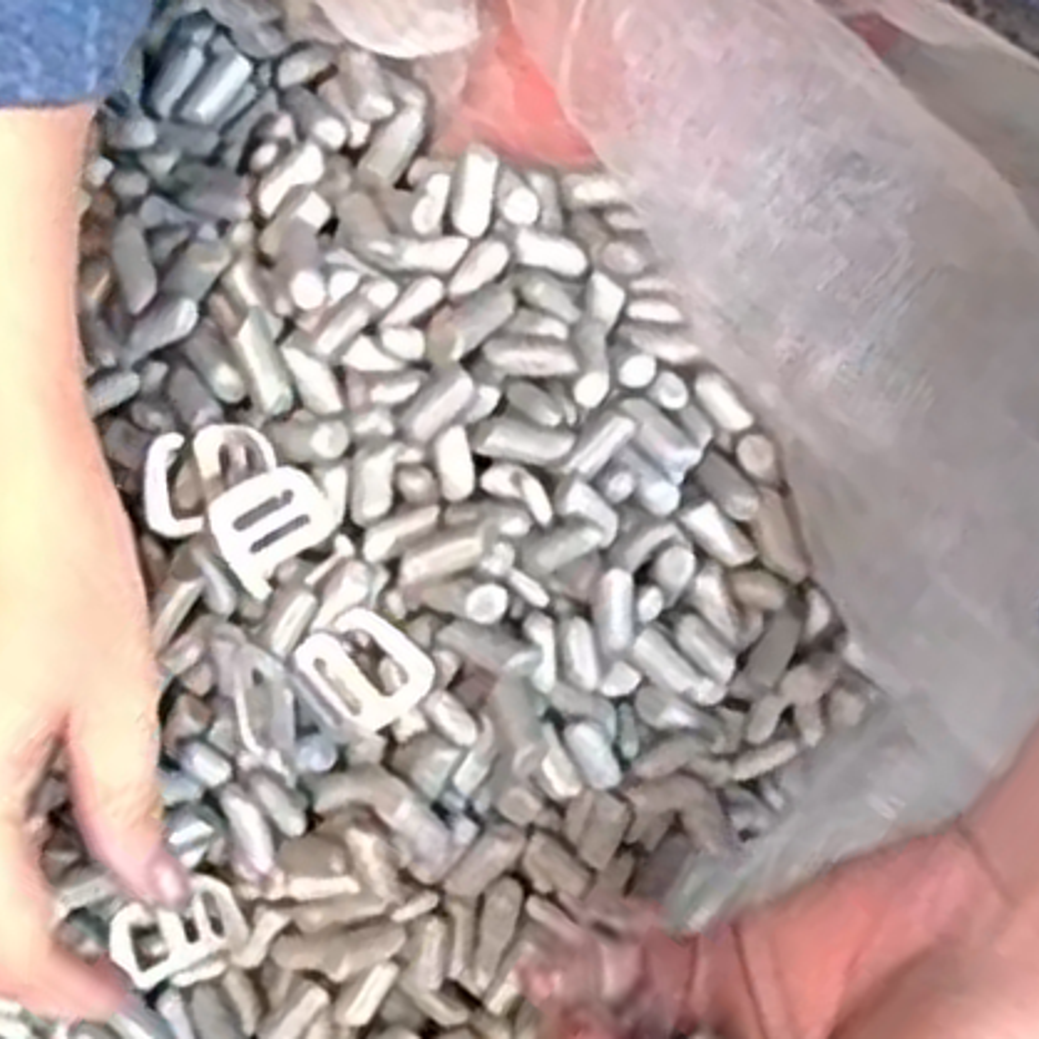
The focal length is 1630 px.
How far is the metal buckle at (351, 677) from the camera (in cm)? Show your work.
Opposite edges: (321, 629), (410, 713)
Actual size: about 2.8 cm
Apparent size = sqrt((410 - 321)^2 + (713 - 629)^2) = 122 px
Depth = focal length * actual size / apparent size = 1630 * 2.8 / 122 = 37.4 cm
